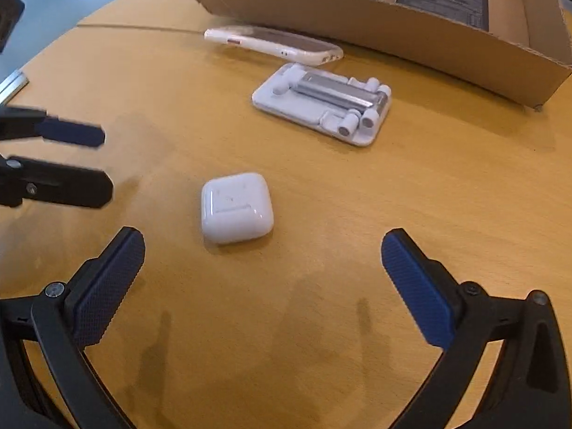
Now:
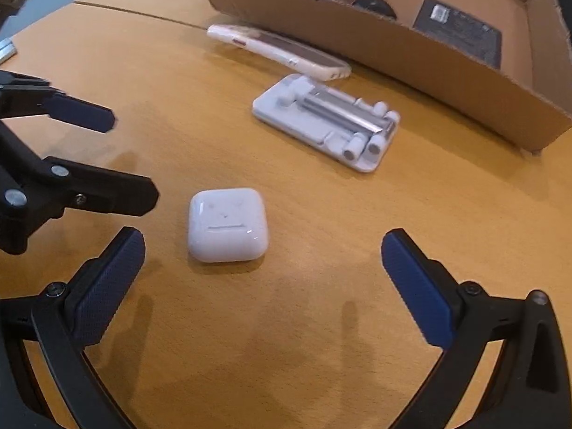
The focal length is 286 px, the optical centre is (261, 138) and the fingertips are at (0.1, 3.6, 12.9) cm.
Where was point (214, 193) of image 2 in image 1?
[221, 181]
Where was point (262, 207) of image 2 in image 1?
[266, 188]
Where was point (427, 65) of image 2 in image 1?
[413, 36]
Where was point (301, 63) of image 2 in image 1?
[292, 52]
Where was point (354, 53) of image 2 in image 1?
[344, 35]
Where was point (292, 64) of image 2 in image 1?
[284, 54]
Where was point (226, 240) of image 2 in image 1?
[235, 221]
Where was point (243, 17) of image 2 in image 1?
[237, 16]
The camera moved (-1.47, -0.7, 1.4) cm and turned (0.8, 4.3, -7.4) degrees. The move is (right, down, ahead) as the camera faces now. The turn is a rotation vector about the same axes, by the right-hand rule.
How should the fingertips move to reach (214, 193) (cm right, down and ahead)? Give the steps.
Same point in image 1: (221, 181)
Lens distortion: small
Without the rotation = (221, 181) rotated by (-0.8, -4.3, 7.4) degrees = (193, 179)
Parallax in x = 193 − 214 = -21 px
Pixels from centre = 193 − 261 = -68 px
Depth = (focal length × move right − pixels from centre × move ahead) / parallax = (286 × (-1.47) − (-68) × 1.4) / (-21) = (-420.42 − (-95.2)) / (-21) = -325.22 / (-21) = 15.5 cm
Right of the camera = (x − centre x) × depth / focal length = (214 − 261) × 15.5 / 286 = -2.5 cm
Down from the camera = (y − centre y) × depth / focal length = (193 − 138) × 15.5 / 286 = 3.0 cm
Offset = (right, down, depth) − fingertips = (-2.5, 3.0, 15.5) − (0.1, 3.6, 12.9) = (-2.6, -0.6, 2.6) cm
Between the fingers? no
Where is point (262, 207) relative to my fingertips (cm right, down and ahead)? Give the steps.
Same point in image 1: (266, 188)
Lens distortion: small
Without the rotation = (266, 188) rotated by (-0.8, -4.3, 7.4) degrees = (238, 191)
Parallax in x = 238 − 262 = -24 px
Pixels from centre = 238 − 261 = -23 px
Depth = (focal length × move right − pixels from centre × move ahead) / parallax = (286 × (-1.47) − (-23) × 1.4) / (-24) = (-420.42 − (-32.2)) / (-24) = -388.22 / (-24) = 16.2 cm
Right of the camera = (x − centre x) × depth / focal length = (262 − 261) × 16.2 / 286 = 0.1 cm
Down from the camera = (y − centre y) × depth / focal length = (207 − 138) × 16.2 / 286 = 3.9 cm
Offset = (right, down, depth) − fingertips = (0.1, 3.9, 16.2) − (0.1, 3.6, 12.9) = (0.0, 0.3, 3.3) cm
Between the fingers? no
